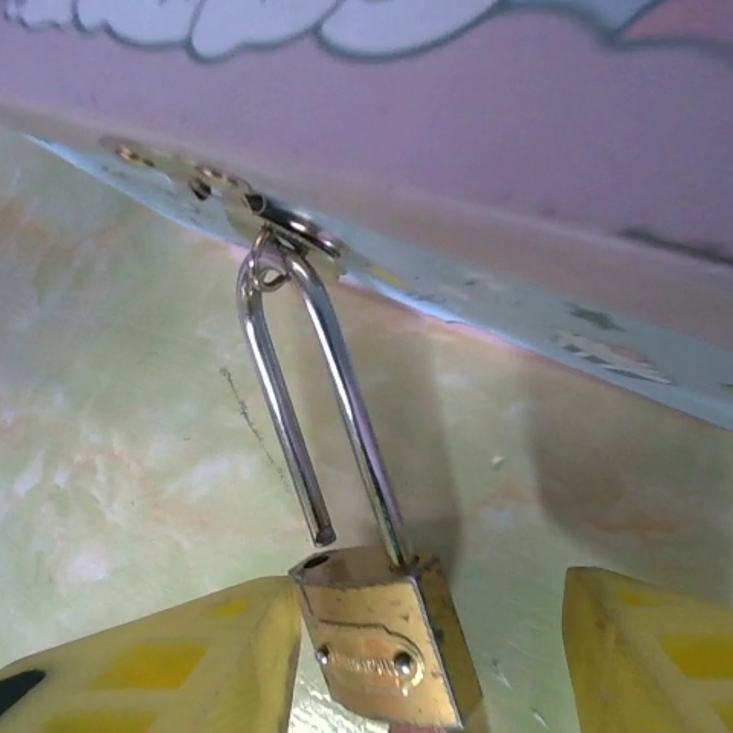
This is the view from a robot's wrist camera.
Operator: How far apart are the jaw tips and the brass padlock near (387, 649)? Round it.
Robot: My estimate: 1 cm.
